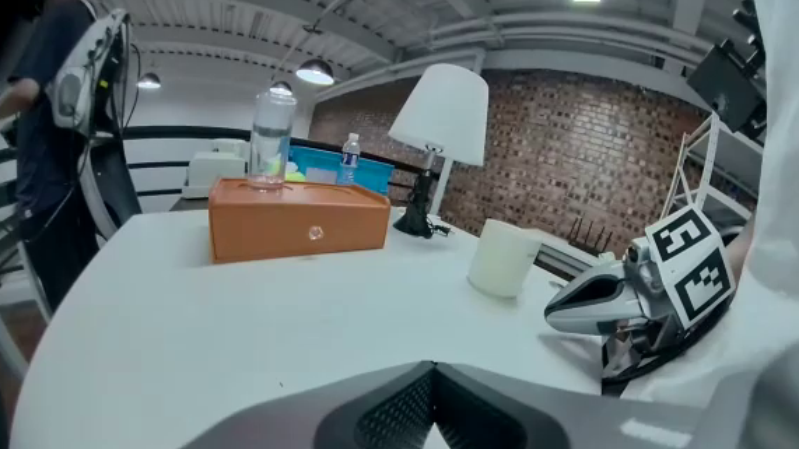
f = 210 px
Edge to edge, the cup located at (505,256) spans 7.8 cm.
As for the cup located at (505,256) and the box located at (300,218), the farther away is the cup.
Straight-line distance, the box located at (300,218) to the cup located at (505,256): 27.0 cm.
